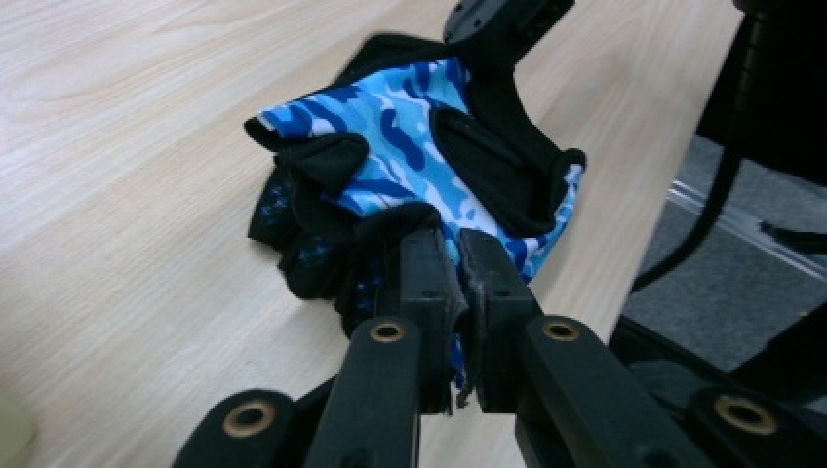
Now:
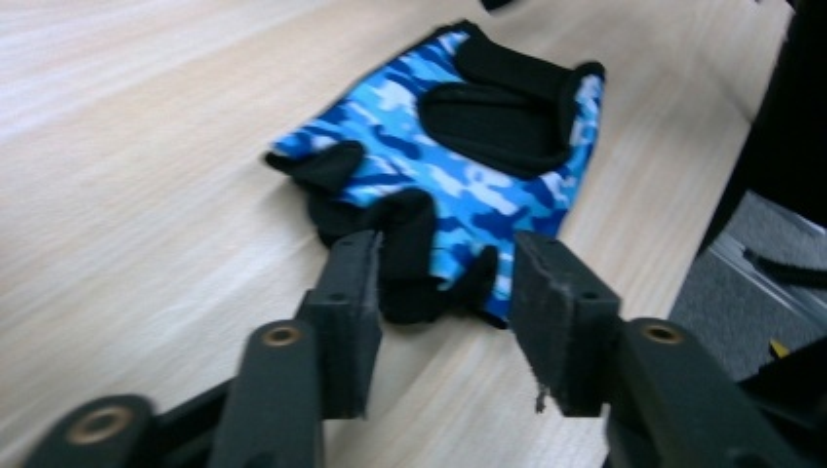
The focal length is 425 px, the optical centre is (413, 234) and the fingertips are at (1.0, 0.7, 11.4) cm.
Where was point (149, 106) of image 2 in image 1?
[150, 184]
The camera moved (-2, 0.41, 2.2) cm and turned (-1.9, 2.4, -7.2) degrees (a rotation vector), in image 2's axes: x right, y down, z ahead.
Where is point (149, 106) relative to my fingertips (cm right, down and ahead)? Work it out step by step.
In image 1: (150, 184)
Lens distortion: small
With the camera's turn undone = (150, 184) rotated by (1.9, -2.4, 7.2) degrees = (133, 133)
Disparity in y = 133 − 106 = 27 px
Pixels from centre = 133 − 234 = -101 px
Depth = (focal length × move down − pixels from centre × move ahead) ÷ disparity = (425 × 0.41 − (-101) × 2.2) ÷ 27 = (174.25 − (-222.2)) ÷ 27 = 396.45 ÷ 27 = 14.7 cm
Right of the camera ≈ -9.3 cm
Down from the camera ≈ -4.5 cm
From the fingertips = (right, down, depth) − fingertips = (-9.3, -4.5, 14.7) − (1.0, 0.7, 11.4) = (-10.3, -5.2, 3.3) cm
Between the fingers? no
